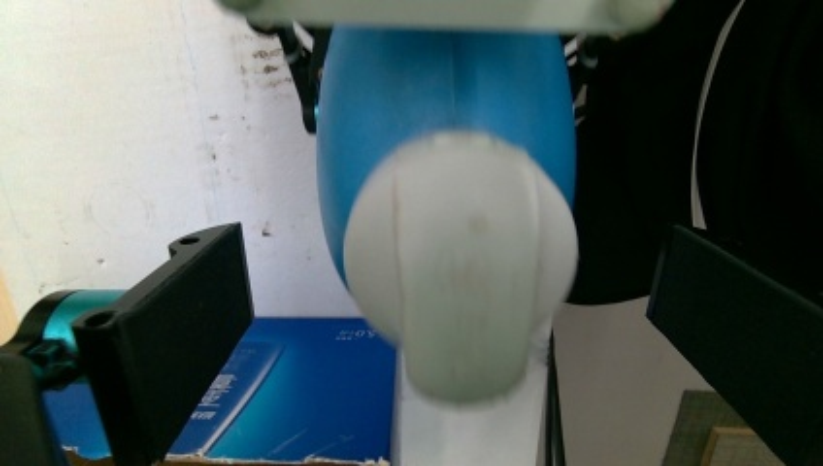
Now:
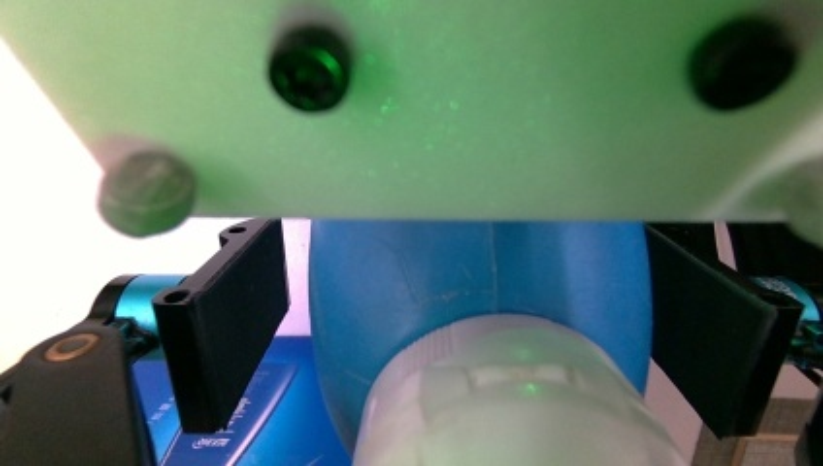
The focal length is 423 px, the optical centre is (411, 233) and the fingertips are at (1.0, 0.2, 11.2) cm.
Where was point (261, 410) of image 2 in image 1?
[248, 384]
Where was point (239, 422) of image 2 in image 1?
[226, 396]
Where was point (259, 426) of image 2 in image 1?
[246, 398]
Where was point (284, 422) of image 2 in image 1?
[271, 395]
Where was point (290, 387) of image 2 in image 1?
[277, 362]
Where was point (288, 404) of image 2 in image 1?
[276, 377]
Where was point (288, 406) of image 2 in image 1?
[275, 381]
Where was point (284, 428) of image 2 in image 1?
[271, 401]
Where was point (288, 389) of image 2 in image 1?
[275, 364]
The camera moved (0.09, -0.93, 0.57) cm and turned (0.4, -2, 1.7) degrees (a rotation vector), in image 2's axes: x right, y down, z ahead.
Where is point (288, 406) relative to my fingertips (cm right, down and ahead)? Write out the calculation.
Match in image 1: (275, 381)
Lens distortion: small, but there's too little parallax to triangulate reliably
Depth ≈ 29.6 cm
Right of the camera = (x - centre x) · depth / focal length = (288 - 411) · 29.6 / 423 = -8.6 cm
Down from the camera = (y - centre y) · depth / focal length = (406 - 233) · 29.6 / 423 = 12.1 cm
Offset = (right, down, depth) - fingertips = (-8.6, 12.1, 29.6) - (1.0, 0.2, 11.2) = (-9.6, 11.9, 18.4) cm
Between the fingers? no
